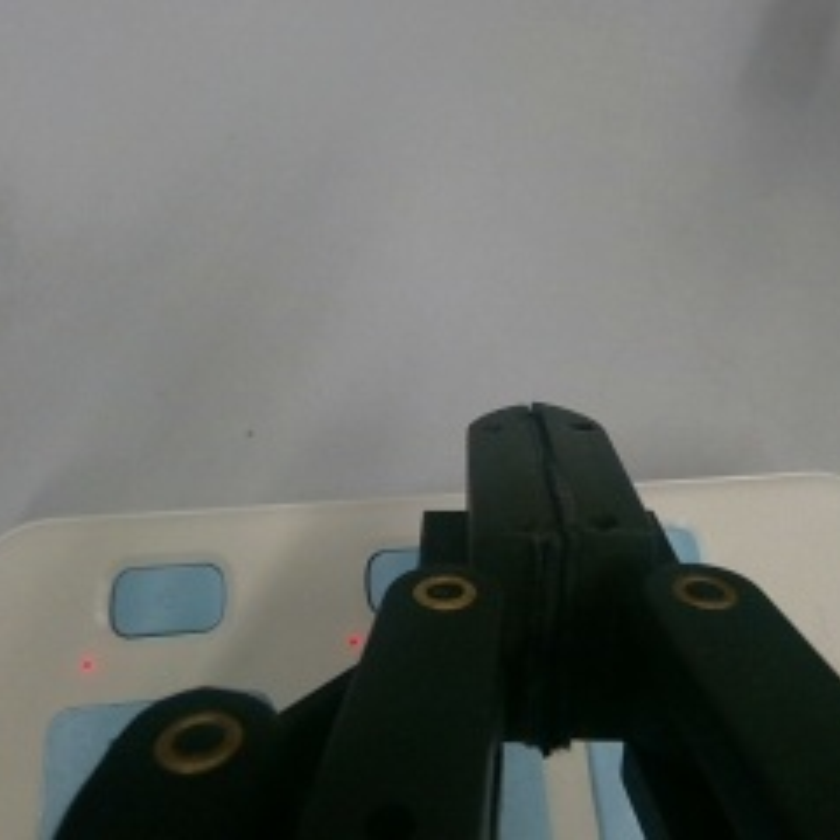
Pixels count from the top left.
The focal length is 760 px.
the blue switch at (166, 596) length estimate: 18 millimeters
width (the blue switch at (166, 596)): 12 millimeters
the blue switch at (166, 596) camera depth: 128 millimeters
